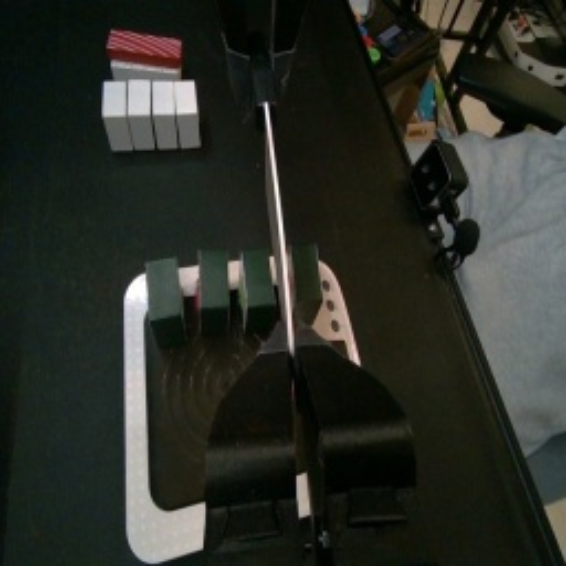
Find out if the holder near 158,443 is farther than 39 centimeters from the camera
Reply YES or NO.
NO
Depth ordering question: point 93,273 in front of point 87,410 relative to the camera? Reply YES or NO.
NO
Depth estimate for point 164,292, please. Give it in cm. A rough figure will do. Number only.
23
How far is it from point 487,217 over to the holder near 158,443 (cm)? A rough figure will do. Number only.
45
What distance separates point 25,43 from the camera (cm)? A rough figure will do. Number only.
37
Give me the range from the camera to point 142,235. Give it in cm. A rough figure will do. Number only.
31
